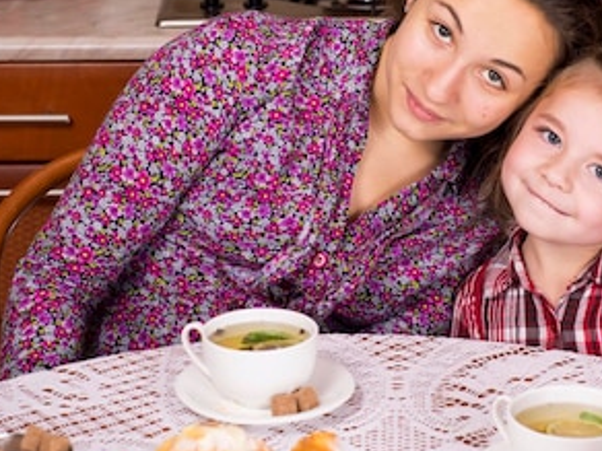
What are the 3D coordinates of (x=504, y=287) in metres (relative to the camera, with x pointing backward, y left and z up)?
(-1.96, -0.22, -0.07)

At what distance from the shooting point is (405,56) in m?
1.87

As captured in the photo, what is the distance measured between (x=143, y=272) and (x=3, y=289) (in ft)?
2.67

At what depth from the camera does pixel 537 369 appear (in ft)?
5.29

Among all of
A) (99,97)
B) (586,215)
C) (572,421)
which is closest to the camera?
(572,421)

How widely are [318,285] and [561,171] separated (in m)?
0.31

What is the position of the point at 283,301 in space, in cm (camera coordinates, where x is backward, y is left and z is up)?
(-202, 2, -9)

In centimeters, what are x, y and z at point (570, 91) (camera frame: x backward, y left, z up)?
(-185, -28, 14)

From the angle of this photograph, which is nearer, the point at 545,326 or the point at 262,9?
the point at 545,326

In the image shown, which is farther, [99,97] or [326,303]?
[99,97]

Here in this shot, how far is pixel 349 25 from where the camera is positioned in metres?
2.01

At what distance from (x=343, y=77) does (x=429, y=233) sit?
0.20 m

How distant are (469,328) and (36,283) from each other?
0.48 meters

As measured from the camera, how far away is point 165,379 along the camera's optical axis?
5.15 ft

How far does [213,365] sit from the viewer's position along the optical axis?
4.85 feet

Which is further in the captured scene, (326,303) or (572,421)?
(326,303)

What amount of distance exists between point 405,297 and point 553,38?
34 cm

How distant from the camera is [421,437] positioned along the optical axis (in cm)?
146

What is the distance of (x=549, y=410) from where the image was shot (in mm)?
1378

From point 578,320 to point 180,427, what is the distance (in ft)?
2.11

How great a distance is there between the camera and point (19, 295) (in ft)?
6.27

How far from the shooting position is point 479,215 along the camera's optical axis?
6.57 feet

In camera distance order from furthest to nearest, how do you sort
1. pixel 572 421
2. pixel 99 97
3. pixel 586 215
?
pixel 99 97
pixel 586 215
pixel 572 421
